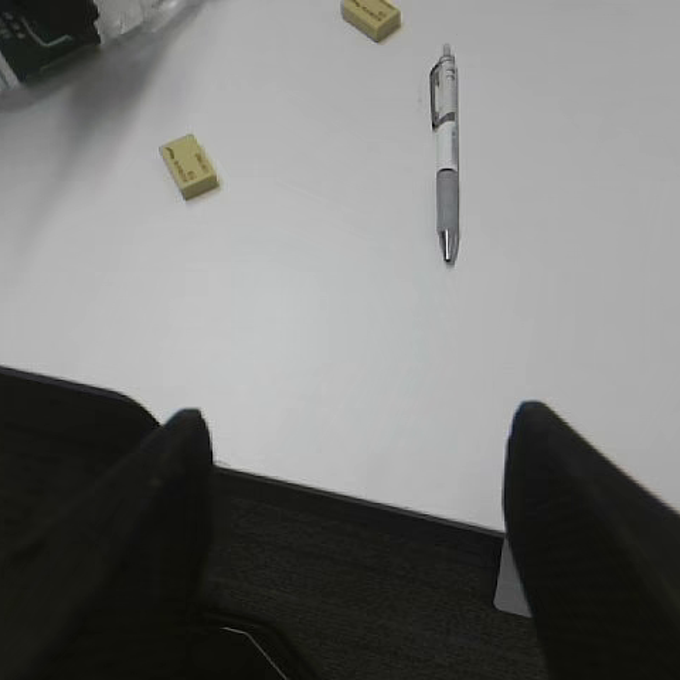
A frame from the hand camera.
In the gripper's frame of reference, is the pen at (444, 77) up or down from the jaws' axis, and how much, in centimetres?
up 3.0

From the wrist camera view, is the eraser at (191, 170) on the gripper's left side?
Yes.

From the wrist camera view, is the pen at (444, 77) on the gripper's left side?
No.

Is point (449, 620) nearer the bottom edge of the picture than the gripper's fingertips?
Yes.

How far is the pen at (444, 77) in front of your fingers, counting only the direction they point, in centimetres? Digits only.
33.0

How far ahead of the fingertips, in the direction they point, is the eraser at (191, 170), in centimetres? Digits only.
28.5

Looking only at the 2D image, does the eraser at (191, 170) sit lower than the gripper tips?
No.

